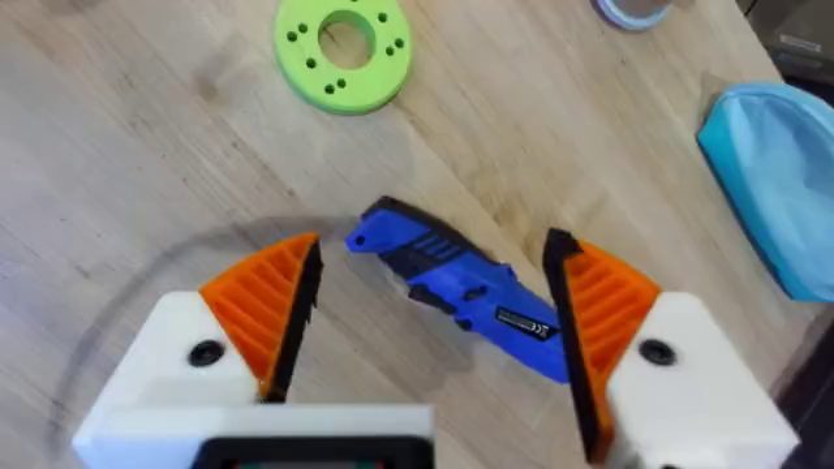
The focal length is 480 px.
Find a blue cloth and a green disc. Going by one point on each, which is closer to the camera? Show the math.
Blue cloth: at (765, 137), depth ~ 38.8 cm
Green disc: at (348, 91), depth ~ 30.5 cm
Depths: 30.5 < 38.8
Answer: green disc
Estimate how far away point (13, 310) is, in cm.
26.7
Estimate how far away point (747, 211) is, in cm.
42.4
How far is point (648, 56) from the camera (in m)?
0.405
